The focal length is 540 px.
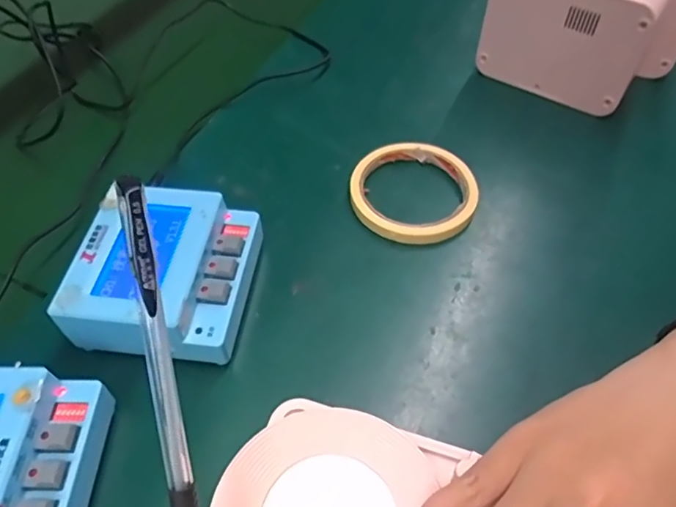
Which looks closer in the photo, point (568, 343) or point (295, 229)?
point (568, 343)

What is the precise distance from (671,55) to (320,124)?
0.305m

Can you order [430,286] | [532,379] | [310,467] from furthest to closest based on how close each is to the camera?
[430,286]
[532,379]
[310,467]

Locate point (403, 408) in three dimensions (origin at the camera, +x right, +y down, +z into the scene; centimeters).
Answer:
(3.8, 8.9, 31.3)

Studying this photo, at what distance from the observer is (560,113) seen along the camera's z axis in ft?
1.561

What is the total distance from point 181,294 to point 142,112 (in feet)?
0.815

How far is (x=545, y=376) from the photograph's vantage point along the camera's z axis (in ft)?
1.061

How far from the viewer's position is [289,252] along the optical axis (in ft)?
1.250

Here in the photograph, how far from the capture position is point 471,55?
0.512m

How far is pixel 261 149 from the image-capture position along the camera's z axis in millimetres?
448

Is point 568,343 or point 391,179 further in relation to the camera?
point 391,179

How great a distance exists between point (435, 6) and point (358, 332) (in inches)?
15.44

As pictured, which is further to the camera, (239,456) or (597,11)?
(597,11)

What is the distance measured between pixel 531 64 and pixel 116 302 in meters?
0.377

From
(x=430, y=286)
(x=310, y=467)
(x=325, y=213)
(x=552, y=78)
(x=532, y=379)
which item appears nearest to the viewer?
(x=310, y=467)

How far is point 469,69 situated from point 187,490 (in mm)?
438

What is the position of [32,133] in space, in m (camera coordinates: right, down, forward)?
(-0.265, -0.104, 0.472)

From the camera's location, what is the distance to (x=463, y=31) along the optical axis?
541 millimetres

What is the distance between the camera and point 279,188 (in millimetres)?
420

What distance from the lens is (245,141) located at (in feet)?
1.484

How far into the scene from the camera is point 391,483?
0.241 m

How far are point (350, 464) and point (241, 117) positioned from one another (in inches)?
12.74

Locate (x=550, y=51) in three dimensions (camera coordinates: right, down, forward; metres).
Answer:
(0.173, -0.164, 0.442)
